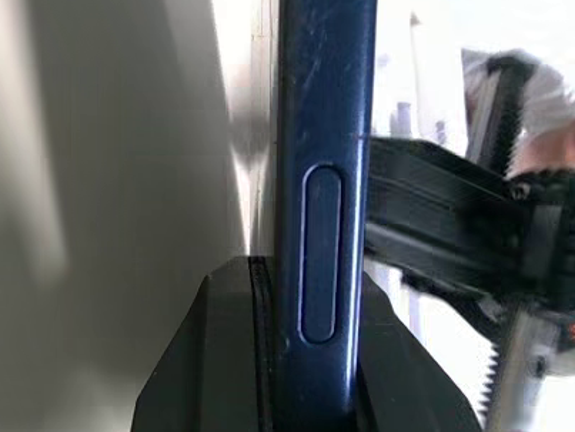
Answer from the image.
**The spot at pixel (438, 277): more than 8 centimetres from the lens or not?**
Yes

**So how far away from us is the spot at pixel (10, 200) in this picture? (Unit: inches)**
3.3 inches

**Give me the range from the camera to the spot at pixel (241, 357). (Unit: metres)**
0.068 metres

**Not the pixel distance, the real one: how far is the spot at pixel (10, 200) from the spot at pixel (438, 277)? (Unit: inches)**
4.1 inches

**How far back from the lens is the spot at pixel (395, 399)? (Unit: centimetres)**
6.5 centimetres

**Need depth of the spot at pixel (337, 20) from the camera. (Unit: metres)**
0.062 metres

